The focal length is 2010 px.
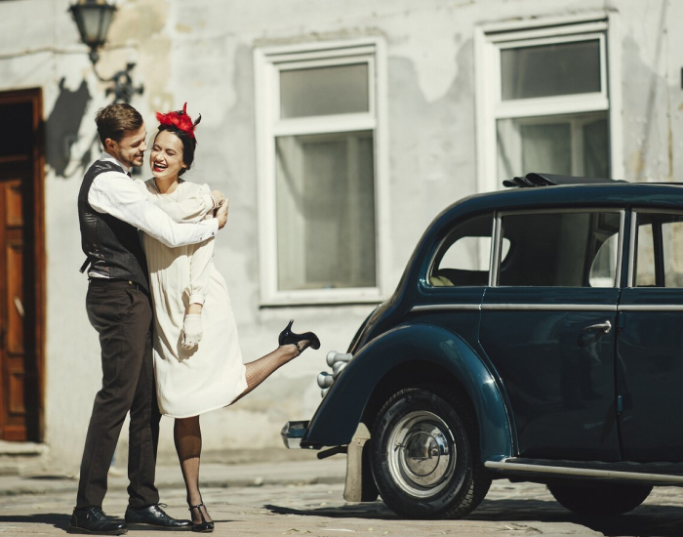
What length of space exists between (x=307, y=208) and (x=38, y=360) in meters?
3.29

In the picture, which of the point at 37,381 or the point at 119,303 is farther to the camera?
the point at 37,381

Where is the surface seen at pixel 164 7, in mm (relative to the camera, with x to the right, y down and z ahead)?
(-1828, -2694, 20781)

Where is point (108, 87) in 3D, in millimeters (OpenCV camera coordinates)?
(-2422, -1883, 20955)

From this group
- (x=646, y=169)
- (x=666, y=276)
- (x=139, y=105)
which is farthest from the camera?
(x=139, y=105)

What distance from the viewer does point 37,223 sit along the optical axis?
2125cm

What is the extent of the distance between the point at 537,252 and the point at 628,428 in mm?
1351

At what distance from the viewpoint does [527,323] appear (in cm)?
1024

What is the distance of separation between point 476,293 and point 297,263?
380 inches

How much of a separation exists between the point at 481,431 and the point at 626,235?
123cm

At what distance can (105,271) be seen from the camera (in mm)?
10056

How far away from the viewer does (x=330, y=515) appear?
1239cm

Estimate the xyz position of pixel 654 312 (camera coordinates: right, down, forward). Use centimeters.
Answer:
(149, 21, 957)

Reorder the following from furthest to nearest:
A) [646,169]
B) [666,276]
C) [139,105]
1. [139,105]
2. [646,169]
3. [666,276]

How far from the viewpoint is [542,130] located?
18732mm

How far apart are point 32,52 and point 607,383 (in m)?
12.9

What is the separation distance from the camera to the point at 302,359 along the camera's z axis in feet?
63.6

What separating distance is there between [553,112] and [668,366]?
30.3ft

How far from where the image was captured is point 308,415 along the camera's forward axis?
19321 millimetres

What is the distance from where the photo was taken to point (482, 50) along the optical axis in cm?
1863

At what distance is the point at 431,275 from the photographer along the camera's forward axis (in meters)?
11.2

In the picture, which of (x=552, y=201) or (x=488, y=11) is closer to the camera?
(x=552, y=201)
